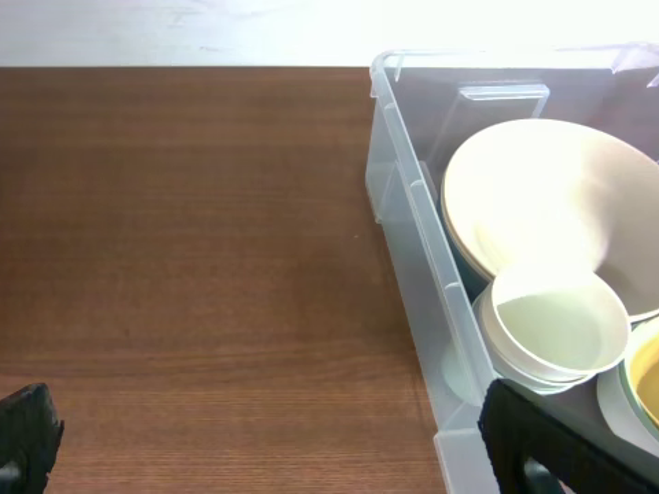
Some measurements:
What's the along-axis gap between the gripper tips and the bowl at (x=549, y=309)? Report lengths in centimeters. Answer in JSON. Answer: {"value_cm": 16}
Relative to the TCP, is the bowl at (x=549, y=309) off to the right? Answer in JSON. Answer: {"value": true}
